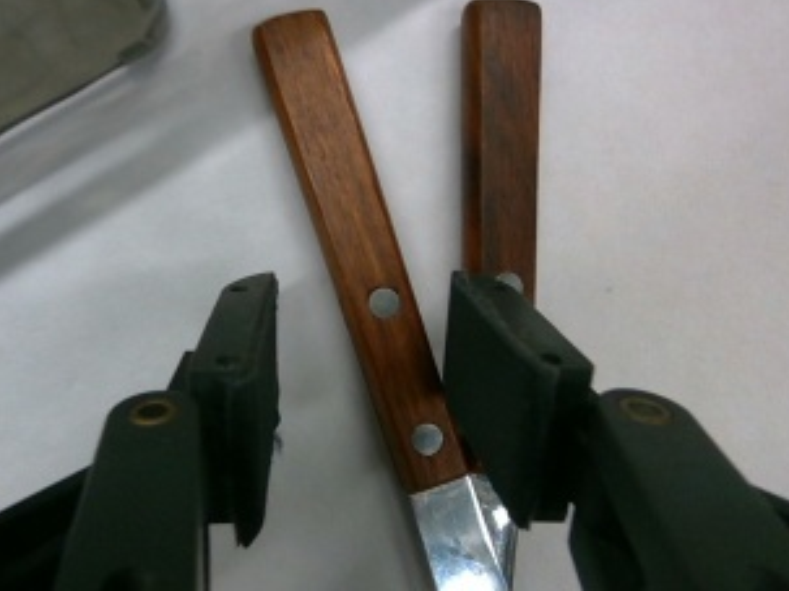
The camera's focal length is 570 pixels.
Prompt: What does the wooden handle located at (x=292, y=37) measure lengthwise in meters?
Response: 0.097m

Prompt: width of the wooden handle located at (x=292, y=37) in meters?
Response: 0.014m

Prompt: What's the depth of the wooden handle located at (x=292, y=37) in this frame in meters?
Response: 0.112m

